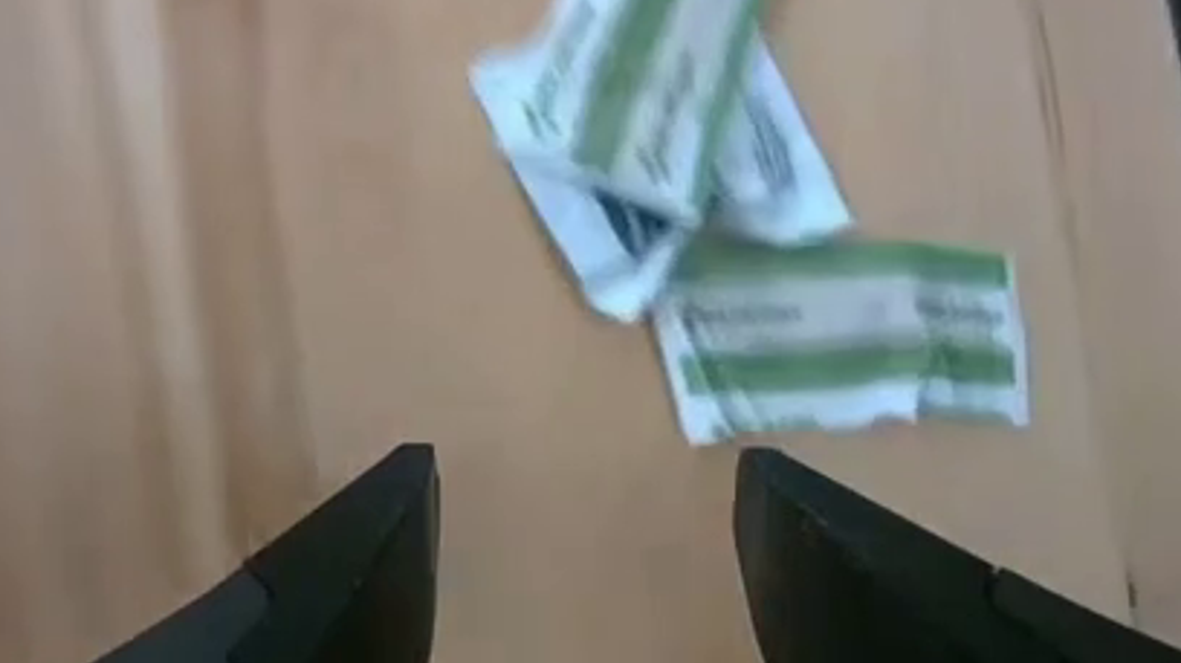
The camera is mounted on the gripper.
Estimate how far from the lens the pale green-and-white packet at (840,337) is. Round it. That's 17 centimeters.
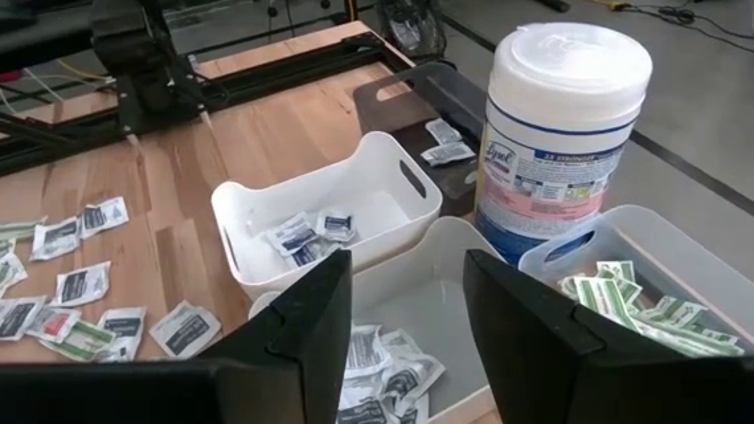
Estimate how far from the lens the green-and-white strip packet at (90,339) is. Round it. That's 39 centimeters.
